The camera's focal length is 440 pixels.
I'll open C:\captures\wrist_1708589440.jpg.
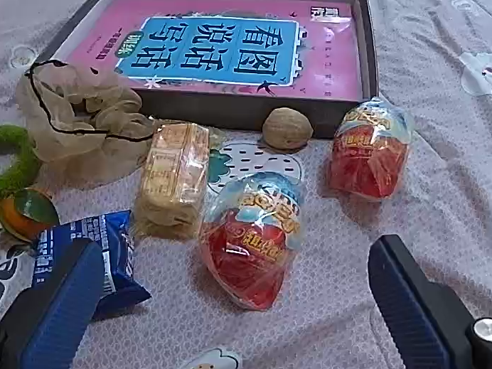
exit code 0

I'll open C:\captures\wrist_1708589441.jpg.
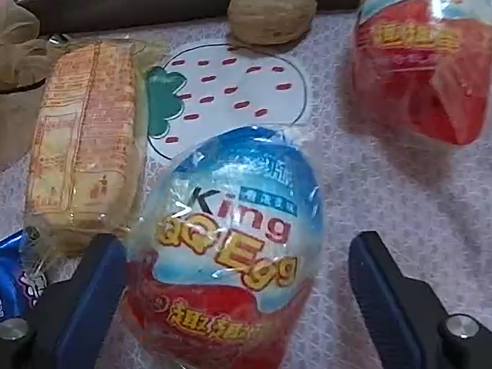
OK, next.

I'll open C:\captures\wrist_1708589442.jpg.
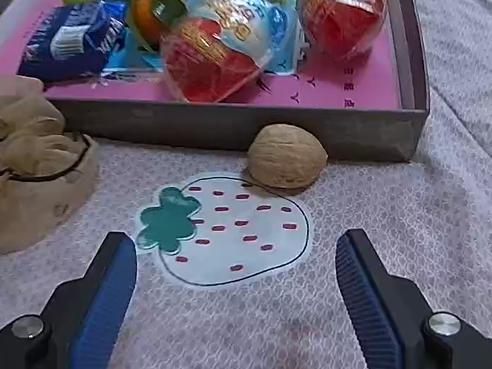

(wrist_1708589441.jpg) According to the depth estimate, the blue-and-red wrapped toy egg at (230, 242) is 10 centimetres from the camera.
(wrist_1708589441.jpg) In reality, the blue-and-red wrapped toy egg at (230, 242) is 5 centimetres wide.
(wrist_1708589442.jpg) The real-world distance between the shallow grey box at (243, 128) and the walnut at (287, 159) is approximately 3 centimetres.
